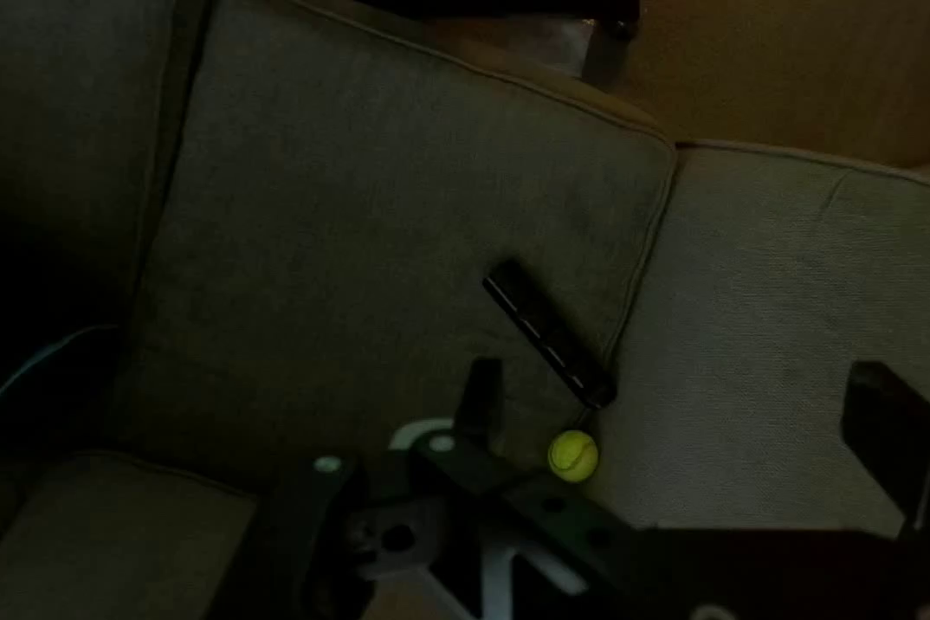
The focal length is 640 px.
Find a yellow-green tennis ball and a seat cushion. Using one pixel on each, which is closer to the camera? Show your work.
Yellow-green tennis ball: pixel (571, 453), depth ~ 78.3 cm
Seat cushion: pixel (829, 265), depth ~ 60.0 cm
Depths: 60.0 < 78.3
Answer: seat cushion
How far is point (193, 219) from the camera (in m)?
0.700
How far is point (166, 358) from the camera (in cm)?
72.3
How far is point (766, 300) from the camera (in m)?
0.629
